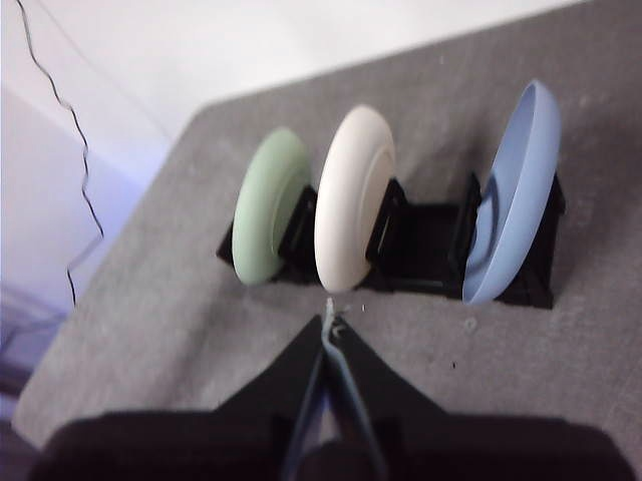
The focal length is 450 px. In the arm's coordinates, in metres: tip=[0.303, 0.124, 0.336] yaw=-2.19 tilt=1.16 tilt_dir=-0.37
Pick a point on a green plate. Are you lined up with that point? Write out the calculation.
Green plate: at (269, 205)
Where the gripper would land if lowered vertically: below the image
Gap right in the image: about -0.168 m
Gap up in the image: about 0.286 m
Image right, in the arm's axes = (cos(yaw), sin(yaw)) = (cos(-2.19), sin(-2.19)) = (-0.580, -0.814)
Image up, in the arm's axes = (-sin(yaw), cos(yaw)) = (0.814, -0.580)
Move = gap right * image right + gap up * image up = -0.168 * (-0.580, -0.814) + 0.286 * (0.814, -0.580) = (0.330, -0.029) m
Target = tip + move = (0.303, 0.124) + (0.330, -0.029) = (0.633, 0.095) m
Distance to move = sqrt(0.330^2 + (-0.029)^2) = 0.331 m
Lined up (within 0.02 m)? 0.331 >= 0.02, so no
